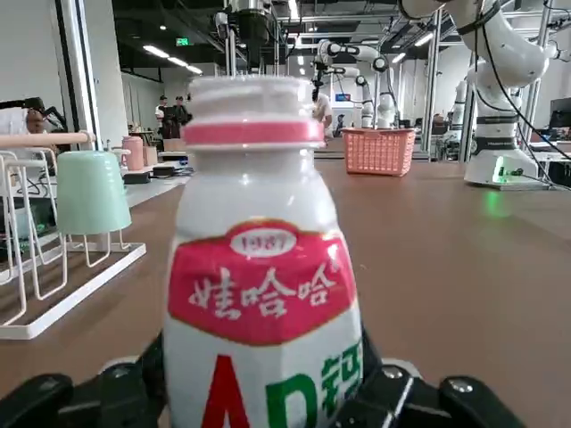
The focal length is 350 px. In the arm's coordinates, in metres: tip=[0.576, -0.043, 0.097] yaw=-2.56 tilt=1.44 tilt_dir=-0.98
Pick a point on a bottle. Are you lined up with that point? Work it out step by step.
Bottle: at (264, 294)
Where the gripper would land if it went straight down: below the image
Error right in the image ≈ 0.006 m
Error up in the image ≈ -0.067 m (as if seen from straight overhead; perspective puts the point's pixel above the landing spot)
Image right, in the arm's axes = (cos(yaw), sin(yaw)) = (cos(-2.56), sin(-2.56)) = (-0.836, -0.549)
Image up, in the arm's axes = (-sin(yaw), cos(yaw)) = (0.549, -0.836)
Move = error right · image right + error up · image up = 0.006 · (-0.836, -0.549) + (-0.067) · (0.549, -0.836) = (-0.042, 0.053) m
New position = tip + move = (0.576, -0.043) + (-0.042, 0.053) = (0.534, 0.010) m
Length of the move = √((-0.042)² + 0.053²) = 0.068 m
Lined up (within 0.02 m)? 0.068 ≥ 0.02, so no
